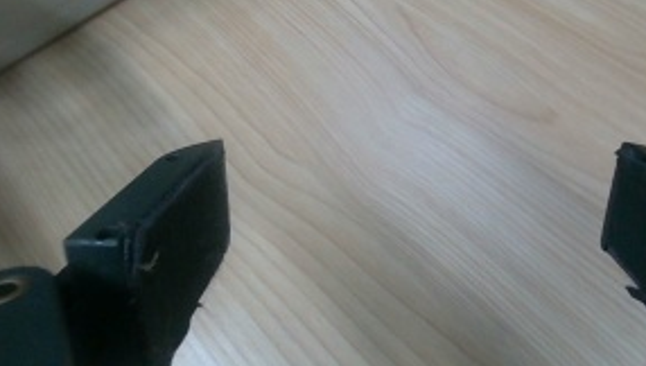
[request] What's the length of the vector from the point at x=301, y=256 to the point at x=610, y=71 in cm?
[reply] 16.3 centimeters
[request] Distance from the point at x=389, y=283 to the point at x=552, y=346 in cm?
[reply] 6.2 centimeters
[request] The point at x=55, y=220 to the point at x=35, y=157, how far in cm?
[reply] 3.9 centimeters
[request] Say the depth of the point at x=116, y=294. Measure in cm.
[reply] 6.8 centimeters
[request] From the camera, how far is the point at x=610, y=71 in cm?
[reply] 21.3 centimeters
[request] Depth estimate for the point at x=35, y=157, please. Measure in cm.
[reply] 24.8 centimeters
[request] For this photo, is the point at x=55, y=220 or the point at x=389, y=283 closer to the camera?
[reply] the point at x=389, y=283
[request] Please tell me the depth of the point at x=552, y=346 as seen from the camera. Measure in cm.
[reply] 17.2 centimeters
